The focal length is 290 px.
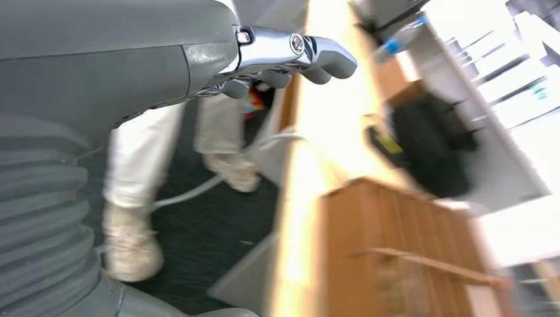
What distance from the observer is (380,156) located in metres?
0.68

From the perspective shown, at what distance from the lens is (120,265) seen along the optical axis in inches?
30.80

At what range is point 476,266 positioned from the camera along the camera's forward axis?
1.168ft

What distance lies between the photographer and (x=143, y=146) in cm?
68.6

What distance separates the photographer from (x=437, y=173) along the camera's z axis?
72.3 centimetres

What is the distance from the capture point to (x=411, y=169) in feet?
2.46

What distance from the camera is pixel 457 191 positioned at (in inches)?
29.20
